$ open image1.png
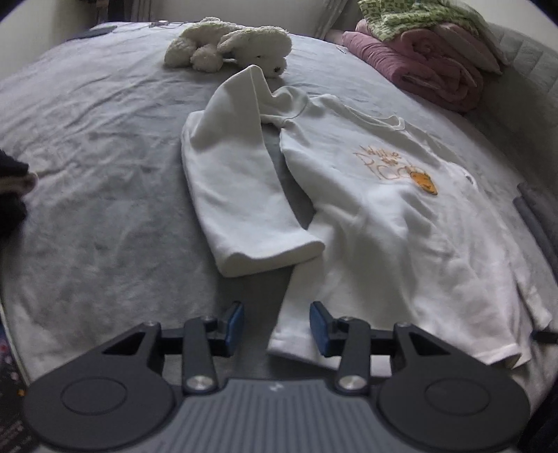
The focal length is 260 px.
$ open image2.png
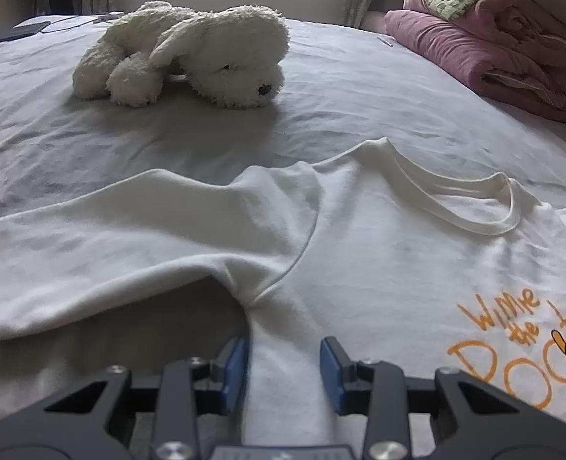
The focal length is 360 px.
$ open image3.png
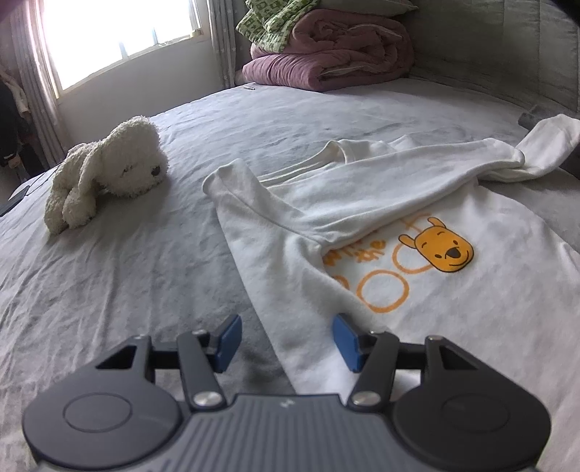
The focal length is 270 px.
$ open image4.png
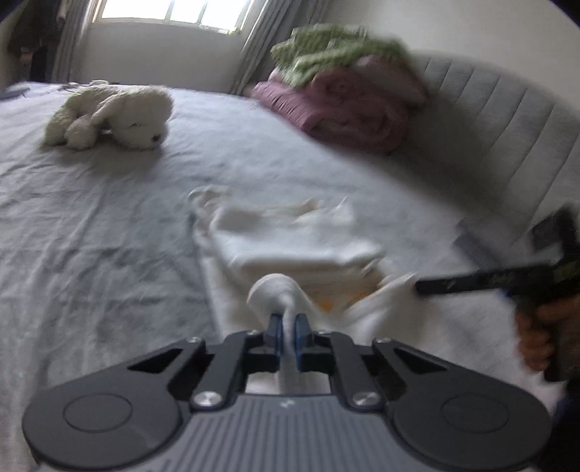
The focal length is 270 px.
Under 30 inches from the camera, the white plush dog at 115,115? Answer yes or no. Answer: Yes
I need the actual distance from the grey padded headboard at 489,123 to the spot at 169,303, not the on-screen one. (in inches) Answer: The distance is about 46.0 inches.
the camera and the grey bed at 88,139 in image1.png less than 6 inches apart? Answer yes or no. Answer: No
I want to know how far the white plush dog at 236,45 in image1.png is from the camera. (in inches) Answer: Somewhere near 15.7 inches.
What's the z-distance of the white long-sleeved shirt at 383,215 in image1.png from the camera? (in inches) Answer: Roughly 8.7 inches.
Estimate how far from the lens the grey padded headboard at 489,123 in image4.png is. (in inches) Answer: The camera is 29.0 inches from the grey padded headboard at 489,123 in image4.png.
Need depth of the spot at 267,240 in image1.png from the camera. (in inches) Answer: It's 7.5 inches away.
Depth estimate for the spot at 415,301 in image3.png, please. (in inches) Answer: Around 6.4 inches.
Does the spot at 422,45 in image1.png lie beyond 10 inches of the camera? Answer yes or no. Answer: Yes
